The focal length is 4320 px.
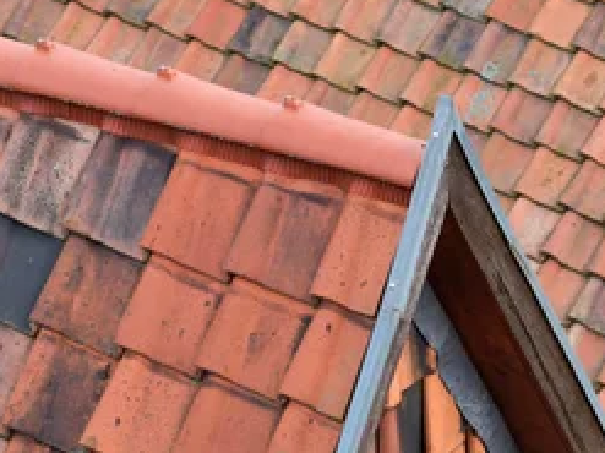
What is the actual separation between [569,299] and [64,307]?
696 cm

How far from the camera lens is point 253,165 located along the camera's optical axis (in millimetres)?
6925

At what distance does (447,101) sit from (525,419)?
1.34 meters

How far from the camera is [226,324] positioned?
6856mm

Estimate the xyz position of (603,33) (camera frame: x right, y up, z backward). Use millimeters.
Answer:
(999, 642, -14398)

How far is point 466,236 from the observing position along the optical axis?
6819 millimetres

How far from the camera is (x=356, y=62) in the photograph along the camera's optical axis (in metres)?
14.5

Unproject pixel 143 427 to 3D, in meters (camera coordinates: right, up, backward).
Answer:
(-0.25, -0.32, -6.79)

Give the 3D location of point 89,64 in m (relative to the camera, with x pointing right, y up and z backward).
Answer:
(-0.35, 0.26, -7.01)

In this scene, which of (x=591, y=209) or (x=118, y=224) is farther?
(x=591, y=209)

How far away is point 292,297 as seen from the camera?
680 centimetres

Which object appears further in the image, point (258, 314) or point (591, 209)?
point (591, 209)

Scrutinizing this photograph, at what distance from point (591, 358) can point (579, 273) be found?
1.21 ft

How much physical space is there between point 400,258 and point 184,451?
1.60ft

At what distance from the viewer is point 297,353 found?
6734 mm

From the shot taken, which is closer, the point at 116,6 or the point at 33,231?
the point at 33,231

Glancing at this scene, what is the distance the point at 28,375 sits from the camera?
6921 mm

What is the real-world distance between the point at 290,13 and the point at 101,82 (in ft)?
25.3

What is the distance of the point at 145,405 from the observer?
6808mm

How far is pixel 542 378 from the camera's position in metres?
7.50

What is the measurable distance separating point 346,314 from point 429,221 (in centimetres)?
23
